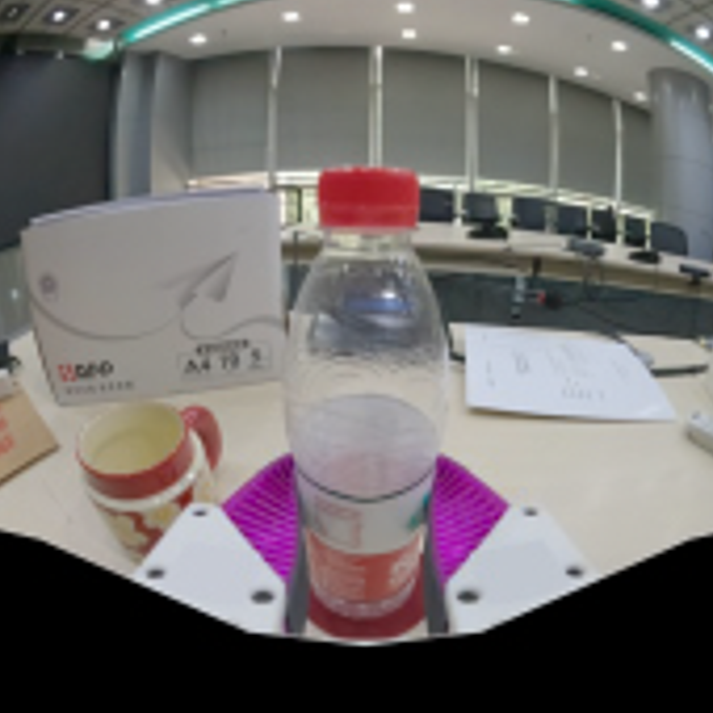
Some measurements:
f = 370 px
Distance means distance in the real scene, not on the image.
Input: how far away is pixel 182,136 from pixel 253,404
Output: 534.8 centimetres
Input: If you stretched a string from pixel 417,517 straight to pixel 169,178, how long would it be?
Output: 524.7 centimetres
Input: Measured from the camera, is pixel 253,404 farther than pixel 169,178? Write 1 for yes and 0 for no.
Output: 0
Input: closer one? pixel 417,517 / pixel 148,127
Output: Pixel 417,517
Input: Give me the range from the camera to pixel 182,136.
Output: 404.9 centimetres
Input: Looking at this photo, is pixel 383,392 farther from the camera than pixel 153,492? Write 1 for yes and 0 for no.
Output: 0
